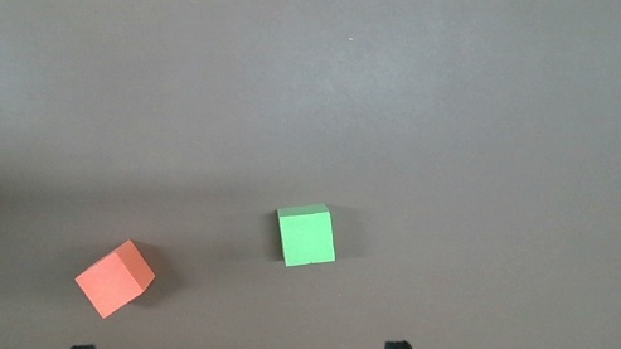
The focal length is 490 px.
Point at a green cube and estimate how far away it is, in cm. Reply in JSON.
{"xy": [306, 233], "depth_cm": 56.5}
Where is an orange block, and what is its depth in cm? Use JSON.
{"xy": [122, 276], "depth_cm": 57.9}
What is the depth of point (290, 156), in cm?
61.5
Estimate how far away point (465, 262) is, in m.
0.628
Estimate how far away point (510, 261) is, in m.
0.627
